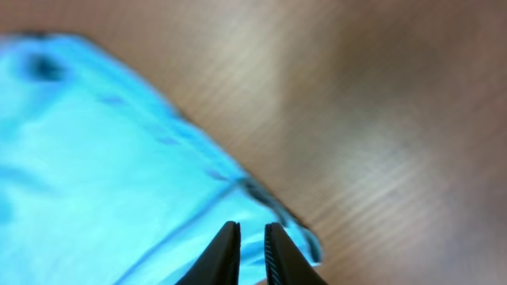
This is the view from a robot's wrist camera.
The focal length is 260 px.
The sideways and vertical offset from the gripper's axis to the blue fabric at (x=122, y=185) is 13 centimeters to the left and 8 centimeters down.
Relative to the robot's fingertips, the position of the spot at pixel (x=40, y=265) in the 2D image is lower.
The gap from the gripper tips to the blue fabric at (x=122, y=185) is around 21 centimeters.
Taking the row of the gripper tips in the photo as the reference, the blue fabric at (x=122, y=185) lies above it.
